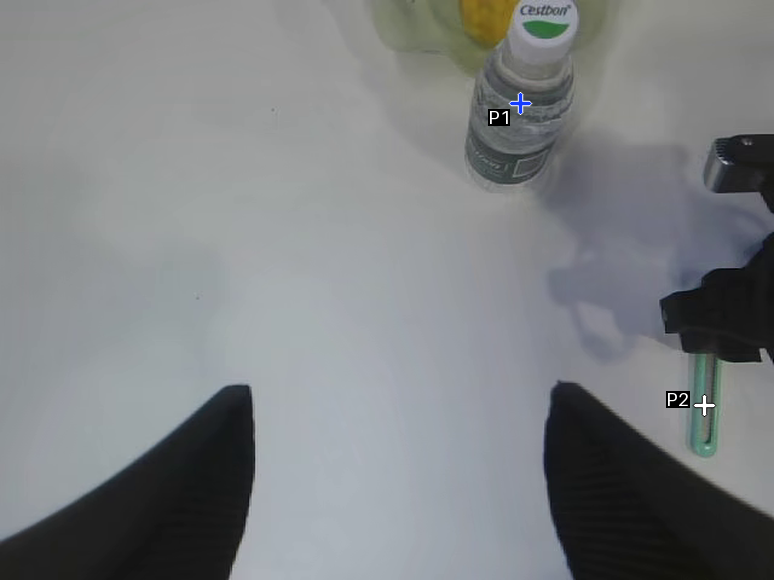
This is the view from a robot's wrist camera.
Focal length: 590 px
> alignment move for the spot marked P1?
7.0 centimeters to the right, then 4.1 centimeters up
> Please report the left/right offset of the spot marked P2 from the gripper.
21.3 centimeters to the right
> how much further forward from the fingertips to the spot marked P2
about 25.2 centimeters
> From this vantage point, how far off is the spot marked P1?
about 33.2 centimeters
